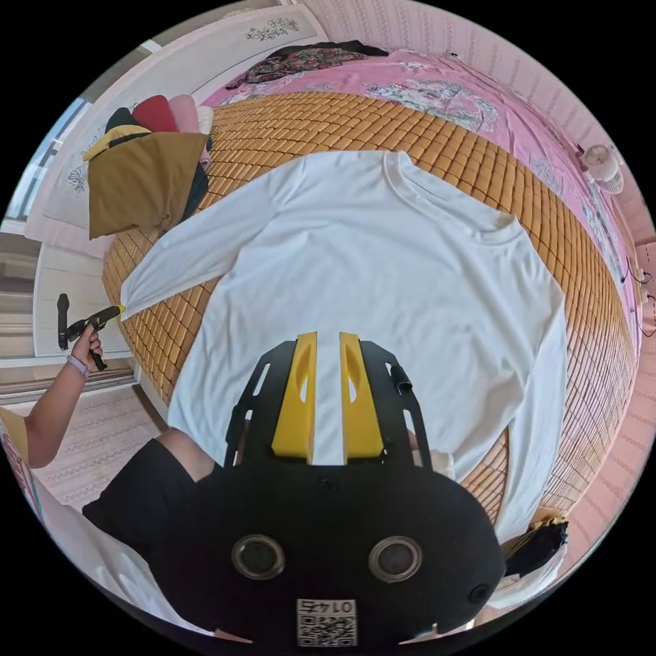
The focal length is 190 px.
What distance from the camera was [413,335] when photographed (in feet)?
0.657

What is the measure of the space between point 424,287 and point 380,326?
6.9 centimetres

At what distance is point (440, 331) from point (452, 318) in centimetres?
2.2

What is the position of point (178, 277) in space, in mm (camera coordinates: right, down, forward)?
(-266, -104, 274)

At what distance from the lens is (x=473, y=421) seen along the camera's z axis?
18.0cm

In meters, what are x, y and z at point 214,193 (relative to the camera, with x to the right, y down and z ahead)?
(-0.206, -0.263, 0.262)

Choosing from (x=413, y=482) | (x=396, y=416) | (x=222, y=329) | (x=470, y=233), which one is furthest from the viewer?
(x=222, y=329)

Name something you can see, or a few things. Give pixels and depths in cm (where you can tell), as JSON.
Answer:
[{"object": "small fan", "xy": [605, 164]}, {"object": "pink floral sheet", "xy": [464, 74]}, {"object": "olive-brown garment", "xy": [143, 178]}, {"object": "woven bamboo mat", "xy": [547, 205]}, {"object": "dark flowered garment", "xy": [301, 58]}, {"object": "white long sleeve shirt", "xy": [383, 260], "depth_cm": 20.6}]

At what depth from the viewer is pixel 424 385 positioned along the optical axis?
197 mm

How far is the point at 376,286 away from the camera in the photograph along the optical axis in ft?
0.682

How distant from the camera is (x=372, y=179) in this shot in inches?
7.92

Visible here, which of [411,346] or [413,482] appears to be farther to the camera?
[411,346]

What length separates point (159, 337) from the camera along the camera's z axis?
0.941 ft

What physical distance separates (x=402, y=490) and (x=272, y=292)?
0.231 m

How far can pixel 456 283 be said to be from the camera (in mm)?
187

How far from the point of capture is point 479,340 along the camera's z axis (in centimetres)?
18.2

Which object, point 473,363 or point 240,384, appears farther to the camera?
point 240,384

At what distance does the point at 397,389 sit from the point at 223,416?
0.273 meters
